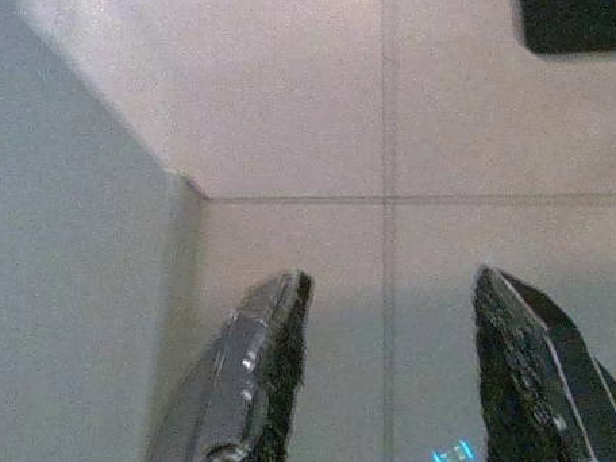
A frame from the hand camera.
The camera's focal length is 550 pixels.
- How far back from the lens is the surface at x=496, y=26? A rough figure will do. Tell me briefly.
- Approximately 33 inches.
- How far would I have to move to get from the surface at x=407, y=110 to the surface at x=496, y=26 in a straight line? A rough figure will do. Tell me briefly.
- They're about 8 inches apart.
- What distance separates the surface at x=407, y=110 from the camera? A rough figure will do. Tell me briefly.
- Roughly 32 inches from the viewpoint.
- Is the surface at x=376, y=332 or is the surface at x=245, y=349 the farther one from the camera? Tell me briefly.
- The surface at x=376, y=332.
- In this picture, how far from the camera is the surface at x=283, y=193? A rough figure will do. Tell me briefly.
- Around 32 inches.
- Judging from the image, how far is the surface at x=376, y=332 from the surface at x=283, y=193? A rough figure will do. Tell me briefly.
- Approximately 9 inches.
